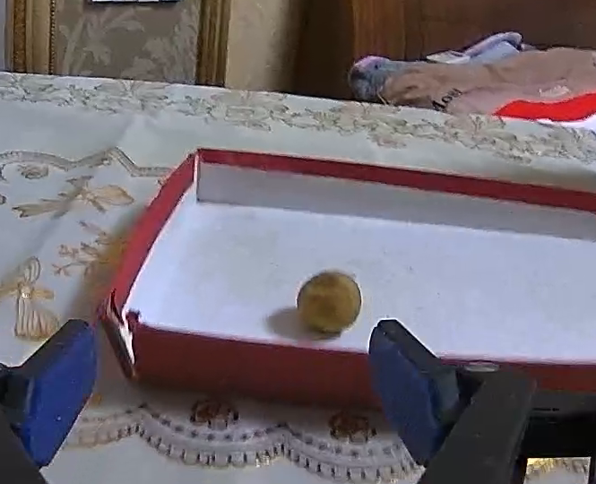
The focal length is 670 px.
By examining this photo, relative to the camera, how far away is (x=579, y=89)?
1.504 metres

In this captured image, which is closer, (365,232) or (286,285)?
(286,285)

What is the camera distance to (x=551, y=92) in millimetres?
1393

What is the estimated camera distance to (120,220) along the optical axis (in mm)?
378

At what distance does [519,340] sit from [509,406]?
0.795 feet

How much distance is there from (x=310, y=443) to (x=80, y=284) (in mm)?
139

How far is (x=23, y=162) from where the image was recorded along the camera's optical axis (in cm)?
45.3

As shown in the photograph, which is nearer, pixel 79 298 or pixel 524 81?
pixel 79 298

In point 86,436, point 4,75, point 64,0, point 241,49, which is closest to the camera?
point 86,436

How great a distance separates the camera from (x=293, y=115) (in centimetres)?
64.1

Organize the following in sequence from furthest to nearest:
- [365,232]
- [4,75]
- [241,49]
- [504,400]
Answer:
[241,49] → [4,75] → [365,232] → [504,400]

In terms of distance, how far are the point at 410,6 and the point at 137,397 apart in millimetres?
1327

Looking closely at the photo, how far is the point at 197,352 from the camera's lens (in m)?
0.242

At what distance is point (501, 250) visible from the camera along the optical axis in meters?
0.405

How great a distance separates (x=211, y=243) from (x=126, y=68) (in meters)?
0.760

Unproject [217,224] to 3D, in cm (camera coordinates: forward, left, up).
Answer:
(39.4, 4.7, 1.0)

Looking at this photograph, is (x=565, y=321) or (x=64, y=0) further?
(x=64, y=0)

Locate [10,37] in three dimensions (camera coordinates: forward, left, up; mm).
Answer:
(863, 408, 288)

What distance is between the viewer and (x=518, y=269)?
0.386 meters

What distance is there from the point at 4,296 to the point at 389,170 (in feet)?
0.800

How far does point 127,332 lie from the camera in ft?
0.788

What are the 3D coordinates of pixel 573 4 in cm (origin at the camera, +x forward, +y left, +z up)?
(211.2, -98.3, 80.3)

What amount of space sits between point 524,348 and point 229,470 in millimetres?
162
